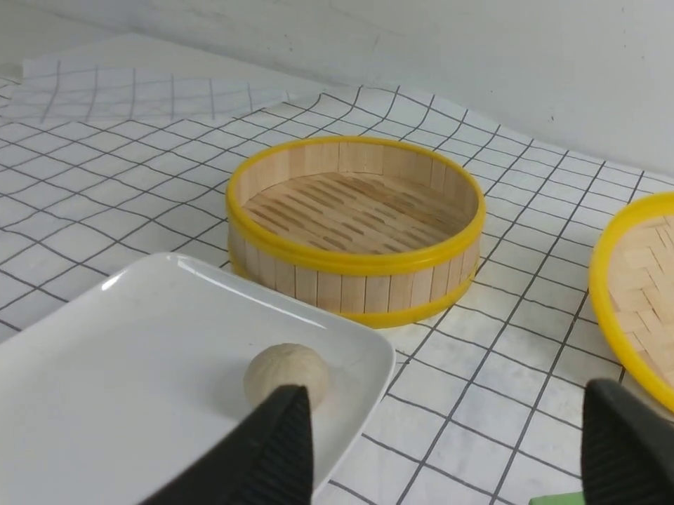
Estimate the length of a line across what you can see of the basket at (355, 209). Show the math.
Real size ≈ 20.8 cm
Edge pixels: (227, 203), (479, 253)
Size in the image = √((479 − 227)² + (253 − 203)²) = 257 px
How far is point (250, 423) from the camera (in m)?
0.099
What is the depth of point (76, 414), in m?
0.397
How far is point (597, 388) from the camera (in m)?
0.110
